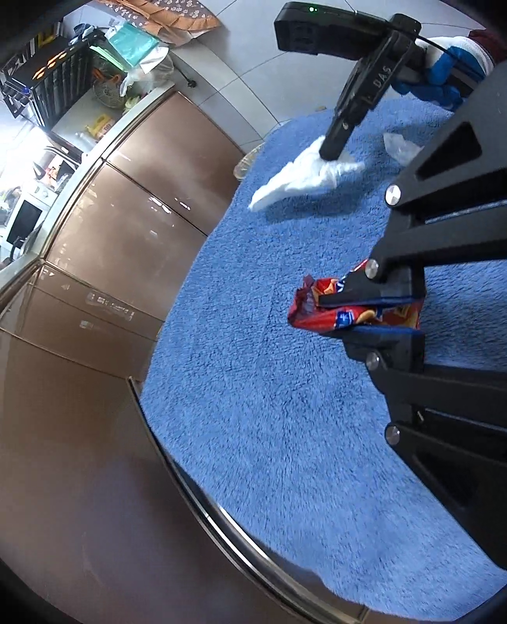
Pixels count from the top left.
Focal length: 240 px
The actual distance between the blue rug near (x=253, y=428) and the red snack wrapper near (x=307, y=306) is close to 11.2 cm.
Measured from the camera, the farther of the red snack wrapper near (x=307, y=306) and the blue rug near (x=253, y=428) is the blue rug.
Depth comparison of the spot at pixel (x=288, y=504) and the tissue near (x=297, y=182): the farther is the tissue near (x=297, y=182).
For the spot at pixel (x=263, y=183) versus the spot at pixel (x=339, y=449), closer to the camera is the spot at pixel (x=339, y=449).
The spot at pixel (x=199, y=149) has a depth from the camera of 85.8 cm.
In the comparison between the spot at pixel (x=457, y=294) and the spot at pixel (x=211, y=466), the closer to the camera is the spot at pixel (x=457, y=294).
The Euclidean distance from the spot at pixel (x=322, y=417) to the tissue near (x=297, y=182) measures 18.8 cm.
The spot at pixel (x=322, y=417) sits 14.3 cm from the camera.
